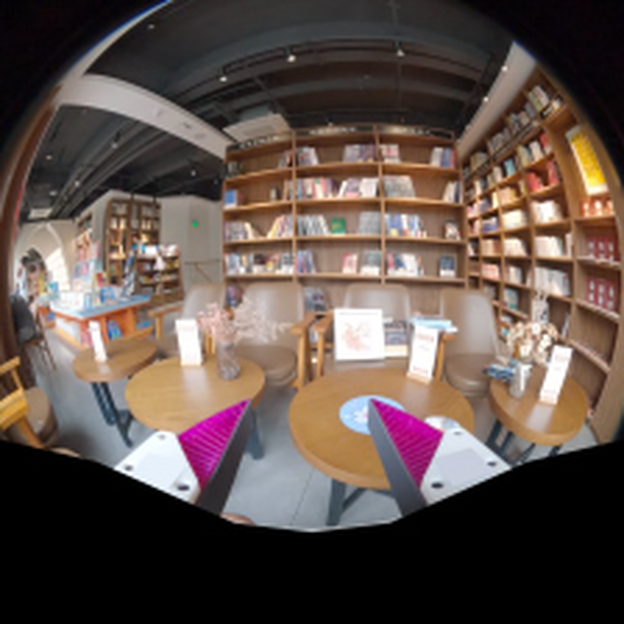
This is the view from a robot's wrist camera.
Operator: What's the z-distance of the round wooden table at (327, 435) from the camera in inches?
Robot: 23.2 in
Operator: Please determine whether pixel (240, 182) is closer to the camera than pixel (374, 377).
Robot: No
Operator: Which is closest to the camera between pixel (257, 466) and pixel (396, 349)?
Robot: Pixel (257, 466)
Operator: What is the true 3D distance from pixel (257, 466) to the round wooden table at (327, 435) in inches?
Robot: 27.3 in
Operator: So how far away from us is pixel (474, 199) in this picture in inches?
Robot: 123.8 in
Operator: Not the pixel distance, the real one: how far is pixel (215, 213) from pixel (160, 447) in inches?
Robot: 252.7 in
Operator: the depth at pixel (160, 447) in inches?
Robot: 3.1 in
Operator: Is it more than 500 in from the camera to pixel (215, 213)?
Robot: No
